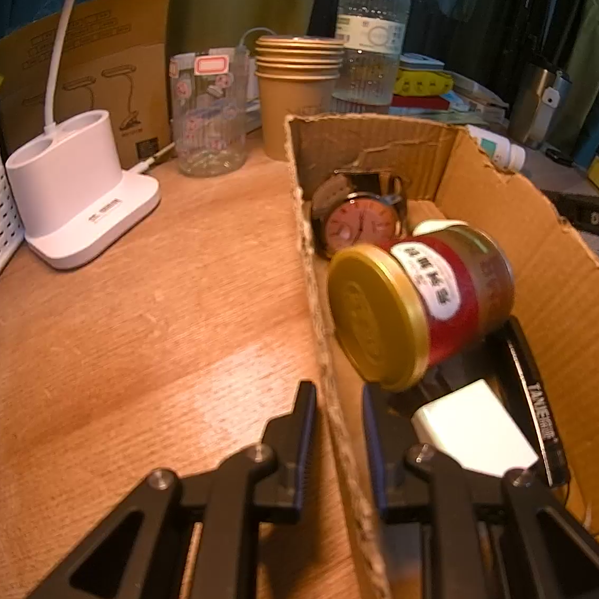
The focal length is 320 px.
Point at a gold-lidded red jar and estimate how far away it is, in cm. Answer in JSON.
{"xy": [412, 301], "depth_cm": 9.8}
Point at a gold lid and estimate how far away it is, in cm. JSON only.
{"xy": [374, 301], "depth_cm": 10.9}
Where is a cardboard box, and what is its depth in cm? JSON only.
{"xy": [576, 301], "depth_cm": 12.1}
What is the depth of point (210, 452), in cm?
11.1
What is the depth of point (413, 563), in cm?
9.1
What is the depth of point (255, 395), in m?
0.129
